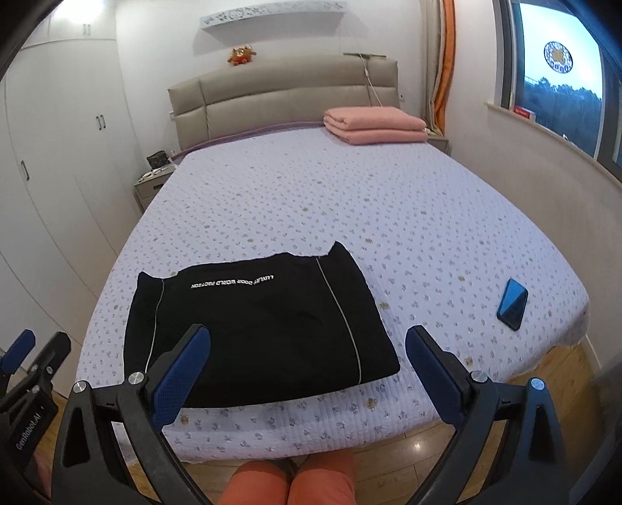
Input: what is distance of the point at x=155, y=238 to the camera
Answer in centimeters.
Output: 73.2 cm.
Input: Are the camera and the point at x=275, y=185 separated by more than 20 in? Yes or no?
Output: Yes
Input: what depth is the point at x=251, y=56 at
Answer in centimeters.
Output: Its depth is about 130.6 cm.
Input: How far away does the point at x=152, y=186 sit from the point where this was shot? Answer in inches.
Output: That's 61.2 in.
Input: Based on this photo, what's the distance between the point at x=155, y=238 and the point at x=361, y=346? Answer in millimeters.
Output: About 768 mm.
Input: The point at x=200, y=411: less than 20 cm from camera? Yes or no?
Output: No
